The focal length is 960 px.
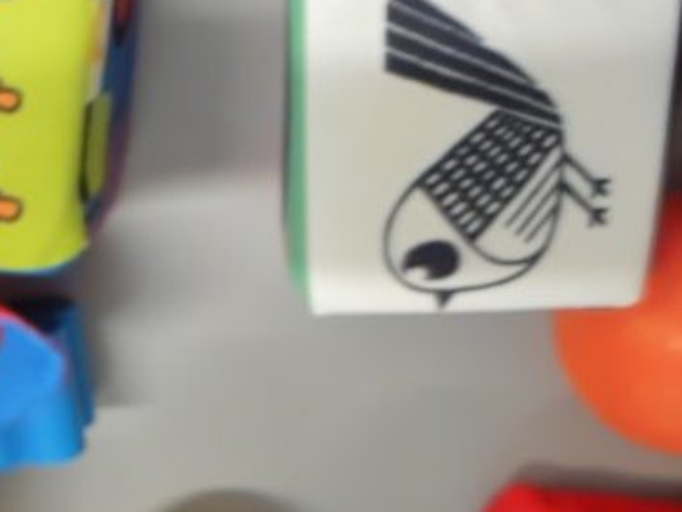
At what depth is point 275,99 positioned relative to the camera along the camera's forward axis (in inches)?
11.11

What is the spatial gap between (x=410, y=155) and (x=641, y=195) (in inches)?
2.05

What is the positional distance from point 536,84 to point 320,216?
2.09 inches

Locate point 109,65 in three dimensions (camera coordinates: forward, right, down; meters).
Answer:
(0.222, -0.054, -0.044)

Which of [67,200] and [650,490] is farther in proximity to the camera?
[650,490]

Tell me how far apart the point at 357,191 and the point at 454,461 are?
0.461ft

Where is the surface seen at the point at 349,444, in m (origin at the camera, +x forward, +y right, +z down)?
(0.317, 0.003, 0.062)

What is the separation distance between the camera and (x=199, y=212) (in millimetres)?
290

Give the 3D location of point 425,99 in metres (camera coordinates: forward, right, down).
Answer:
(0.208, 0.018, -0.033)

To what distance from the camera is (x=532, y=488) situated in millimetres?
316

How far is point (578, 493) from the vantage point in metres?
0.317

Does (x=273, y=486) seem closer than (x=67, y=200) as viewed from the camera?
No

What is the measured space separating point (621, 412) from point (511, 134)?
93 mm

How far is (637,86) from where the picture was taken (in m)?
0.212

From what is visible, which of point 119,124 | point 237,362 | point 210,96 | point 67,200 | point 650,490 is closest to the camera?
point 67,200

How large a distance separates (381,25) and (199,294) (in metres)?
0.124

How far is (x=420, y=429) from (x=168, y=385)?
0.083m

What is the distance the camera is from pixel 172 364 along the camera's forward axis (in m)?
0.303

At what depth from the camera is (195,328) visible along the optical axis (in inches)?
11.82

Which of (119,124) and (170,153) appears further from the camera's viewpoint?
(170,153)

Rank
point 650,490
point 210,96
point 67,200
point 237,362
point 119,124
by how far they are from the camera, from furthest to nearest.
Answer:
1. point 650,490
2. point 237,362
3. point 210,96
4. point 119,124
5. point 67,200

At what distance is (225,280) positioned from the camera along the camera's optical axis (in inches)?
11.69

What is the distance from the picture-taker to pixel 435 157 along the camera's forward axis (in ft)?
0.696
